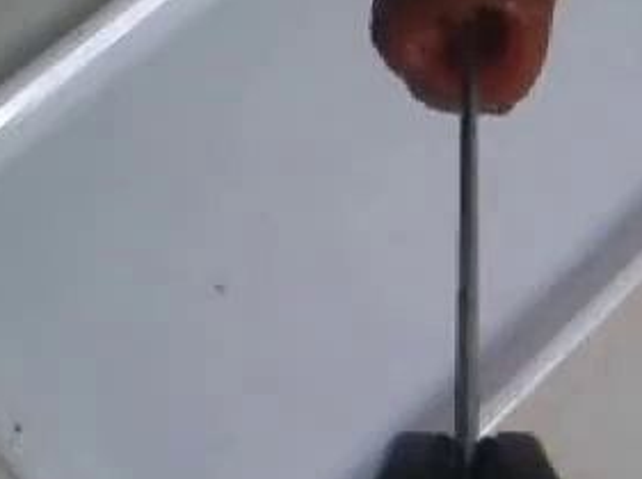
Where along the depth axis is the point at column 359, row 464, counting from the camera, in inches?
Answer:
12.7 in from the camera.
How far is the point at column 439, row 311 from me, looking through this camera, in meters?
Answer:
Somewhere near 0.337 m.
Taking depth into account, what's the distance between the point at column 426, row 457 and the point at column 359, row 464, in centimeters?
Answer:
21.9 cm or so.
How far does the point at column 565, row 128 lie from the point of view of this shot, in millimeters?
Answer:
Looks like 353 mm.
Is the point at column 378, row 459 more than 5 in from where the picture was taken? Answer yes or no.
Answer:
yes
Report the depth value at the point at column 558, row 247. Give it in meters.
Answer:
Around 0.338 m.
